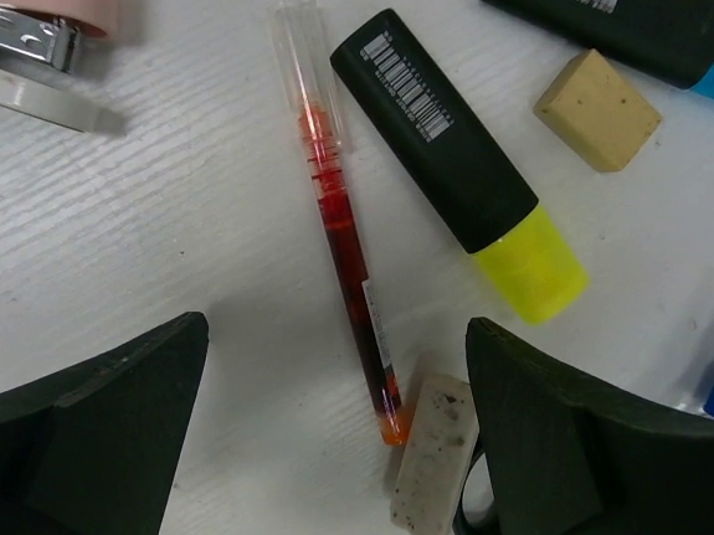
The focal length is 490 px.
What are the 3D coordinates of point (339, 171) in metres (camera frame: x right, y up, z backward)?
(-0.005, 0.028, -0.145)

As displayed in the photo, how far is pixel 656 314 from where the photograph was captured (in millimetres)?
174

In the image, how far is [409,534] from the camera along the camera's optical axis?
0.177 metres

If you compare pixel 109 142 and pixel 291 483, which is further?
pixel 291 483

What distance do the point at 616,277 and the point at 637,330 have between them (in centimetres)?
2.2

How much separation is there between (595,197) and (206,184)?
127 mm

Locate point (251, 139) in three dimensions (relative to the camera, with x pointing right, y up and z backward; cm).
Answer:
(-3.2, 3.9, -14.6)

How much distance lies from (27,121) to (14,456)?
0.110 meters

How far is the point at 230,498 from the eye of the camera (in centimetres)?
16.6

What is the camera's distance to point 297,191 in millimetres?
151

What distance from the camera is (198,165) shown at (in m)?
0.146

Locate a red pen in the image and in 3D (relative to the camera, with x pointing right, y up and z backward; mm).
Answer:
(347, 248), at (-3, 6, -149)

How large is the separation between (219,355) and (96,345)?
0.126 feet

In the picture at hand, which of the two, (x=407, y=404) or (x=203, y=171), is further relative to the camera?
(x=407, y=404)

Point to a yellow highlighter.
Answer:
[450, 150]

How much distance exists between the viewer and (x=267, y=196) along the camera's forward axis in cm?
15.0

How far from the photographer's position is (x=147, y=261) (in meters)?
0.149

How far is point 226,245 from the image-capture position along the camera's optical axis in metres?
0.151
